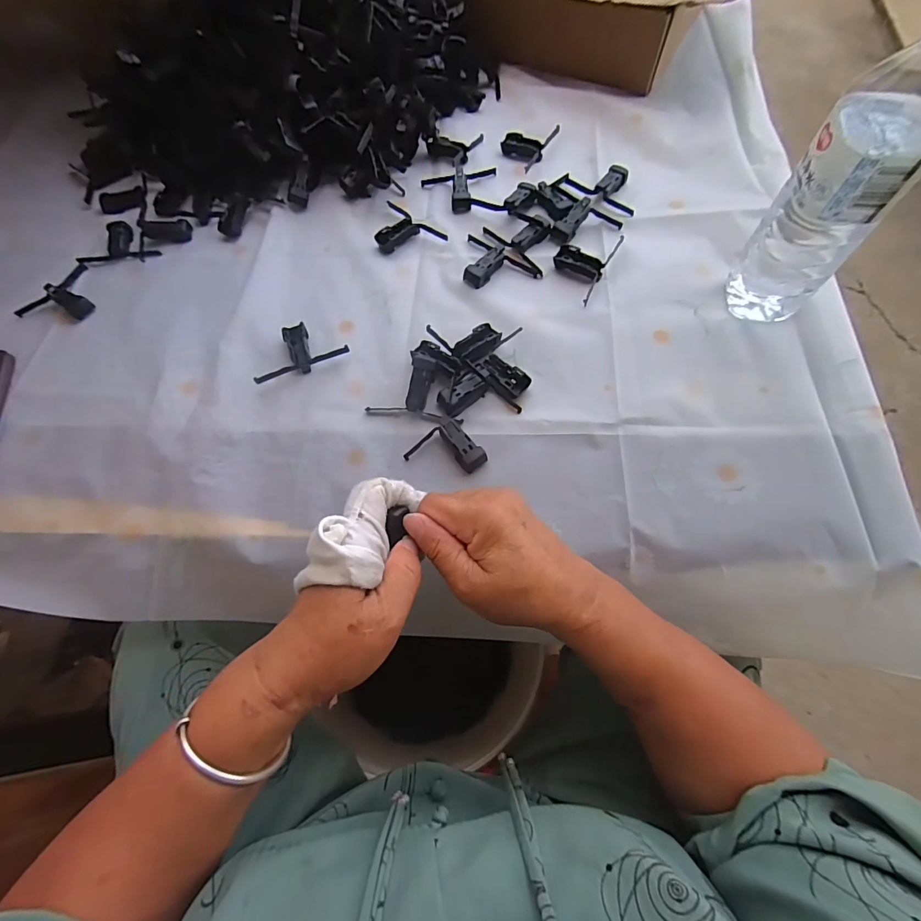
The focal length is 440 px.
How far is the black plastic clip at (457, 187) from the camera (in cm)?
47.4
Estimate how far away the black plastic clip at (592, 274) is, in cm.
42.3
